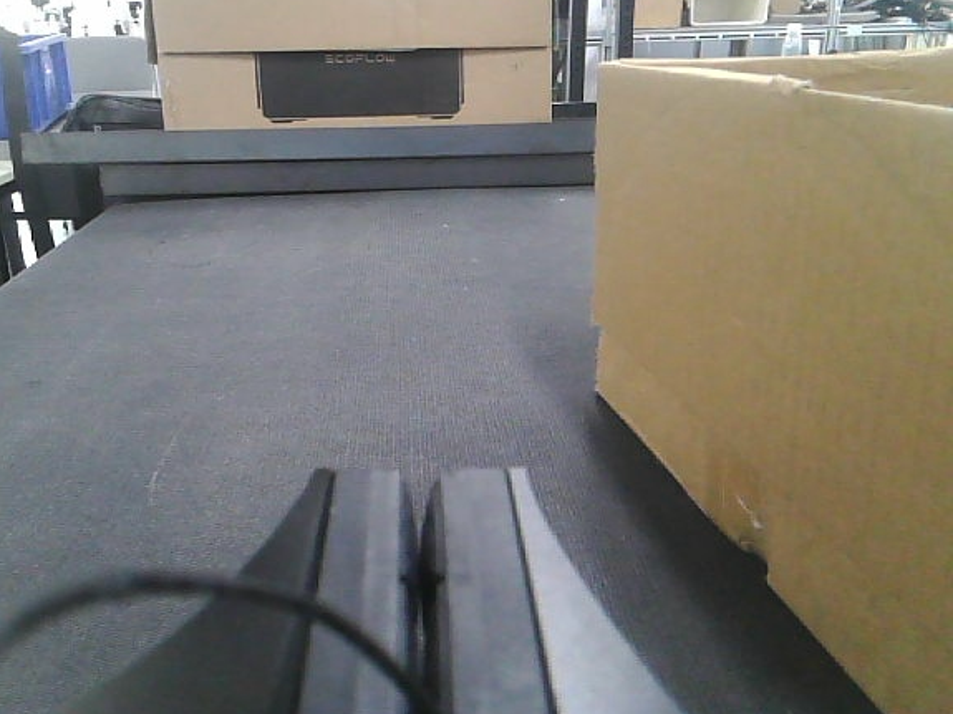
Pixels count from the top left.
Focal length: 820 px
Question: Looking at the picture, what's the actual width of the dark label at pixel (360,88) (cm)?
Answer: ~7.7 centimeters

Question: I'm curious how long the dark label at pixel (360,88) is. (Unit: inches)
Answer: ~10.1 inches

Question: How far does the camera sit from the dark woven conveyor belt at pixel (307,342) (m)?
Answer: ~0.595 meters

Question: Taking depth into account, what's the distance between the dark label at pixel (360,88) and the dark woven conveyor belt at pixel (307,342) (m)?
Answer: ~0.536 meters

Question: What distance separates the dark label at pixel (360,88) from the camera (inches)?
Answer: ~41.1 inches

